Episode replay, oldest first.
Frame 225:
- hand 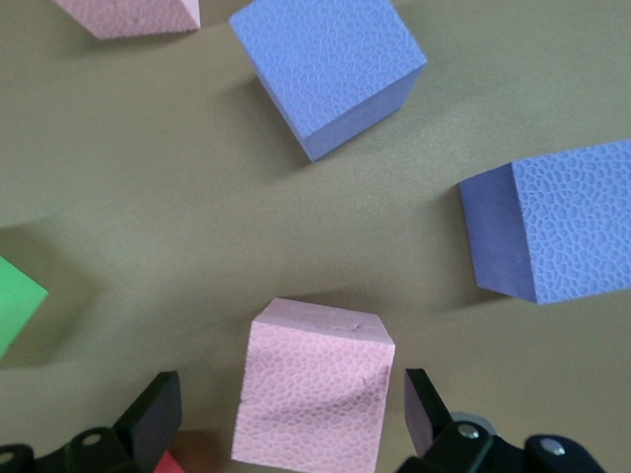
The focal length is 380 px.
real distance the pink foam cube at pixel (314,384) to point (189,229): 0.12 m.
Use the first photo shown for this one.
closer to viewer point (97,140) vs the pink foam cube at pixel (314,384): The pink foam cube at pixel (314,384).
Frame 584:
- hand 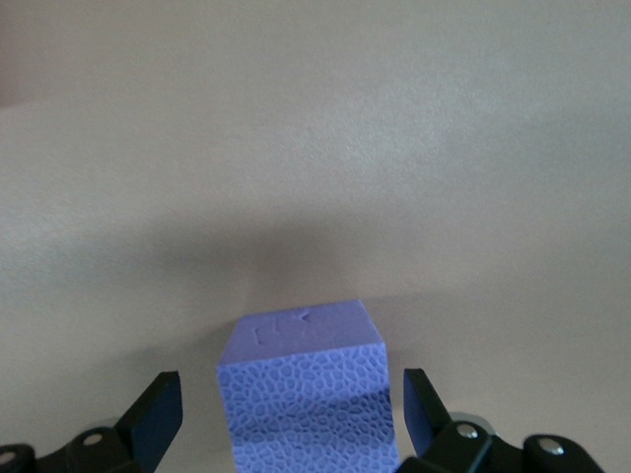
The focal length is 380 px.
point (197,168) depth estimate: 0.18 m.
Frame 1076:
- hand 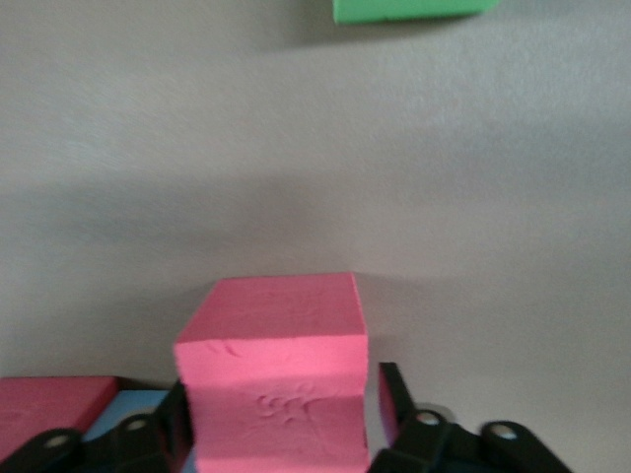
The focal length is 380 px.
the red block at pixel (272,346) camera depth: 0.12 m.
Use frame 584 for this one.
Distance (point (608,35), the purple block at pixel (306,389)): 0.21 m.
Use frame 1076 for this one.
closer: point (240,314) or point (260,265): Point (240,314).
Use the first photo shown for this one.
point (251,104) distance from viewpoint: 0.22 m.
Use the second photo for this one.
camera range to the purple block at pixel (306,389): 0.14 m.
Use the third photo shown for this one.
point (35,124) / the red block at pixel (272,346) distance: 0.14 m.
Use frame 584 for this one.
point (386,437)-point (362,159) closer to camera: Point (386,437).
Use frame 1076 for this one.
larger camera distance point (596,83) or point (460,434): Point (596,83).
